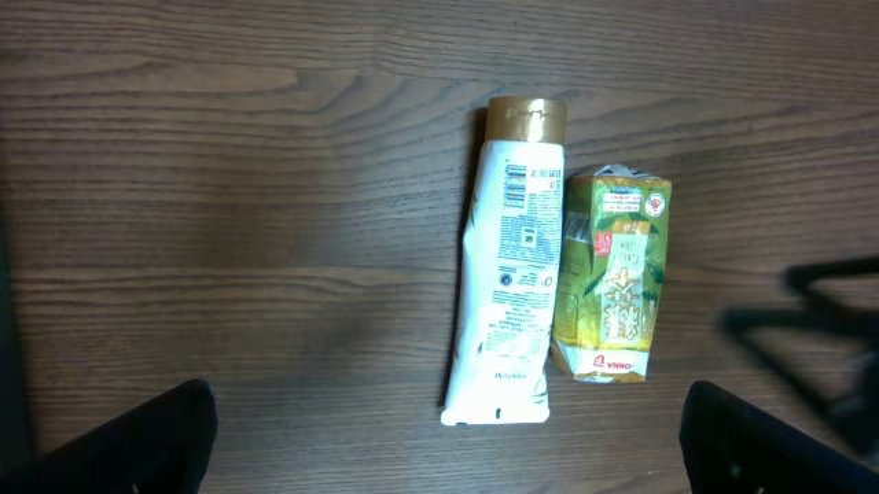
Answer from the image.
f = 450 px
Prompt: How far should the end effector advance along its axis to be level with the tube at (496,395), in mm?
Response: About 145 mm.

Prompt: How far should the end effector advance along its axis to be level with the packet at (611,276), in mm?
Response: About 155 mm.

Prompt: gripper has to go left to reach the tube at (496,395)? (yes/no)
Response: no

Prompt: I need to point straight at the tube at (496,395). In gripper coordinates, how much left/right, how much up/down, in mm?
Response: To line the gripper up with the tube at (496,395) in its own frame, it should move 36 mm to the right and 139 mm down.

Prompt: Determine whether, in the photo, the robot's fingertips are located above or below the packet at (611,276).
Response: In the photo, the robot's fingertips are below the packet at (611,276).

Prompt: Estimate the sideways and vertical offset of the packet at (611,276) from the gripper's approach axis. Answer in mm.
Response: It's 100 mm to the right and 56 mm down.

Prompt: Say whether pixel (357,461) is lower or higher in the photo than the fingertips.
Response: Pixel (357,461) is lower in the photo.

